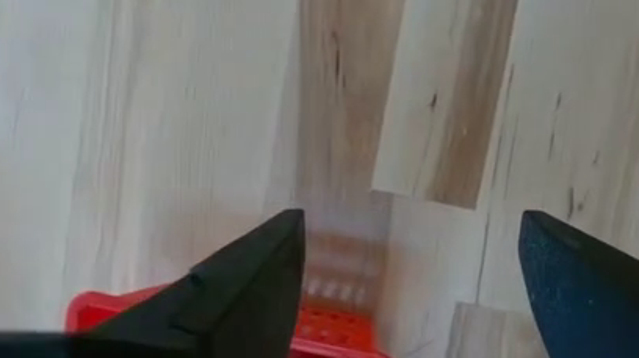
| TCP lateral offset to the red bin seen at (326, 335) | 0.027 m to the left |
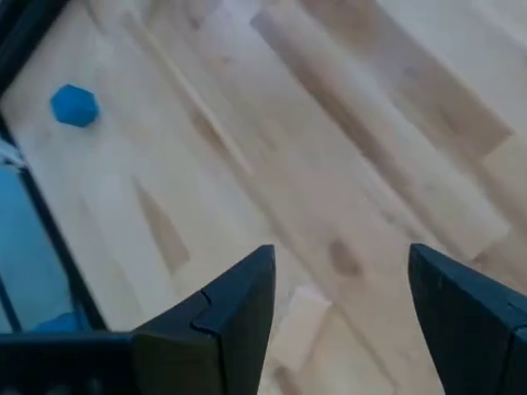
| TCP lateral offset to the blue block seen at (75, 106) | 0.262 m to the left |
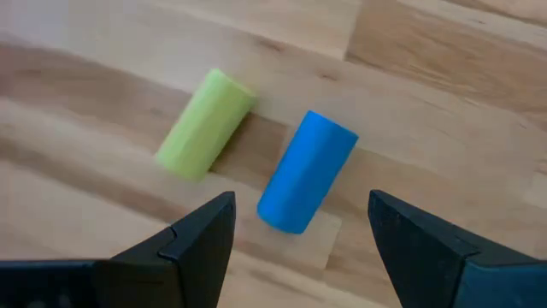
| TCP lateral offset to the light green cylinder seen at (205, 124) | 0.050 m to the left |
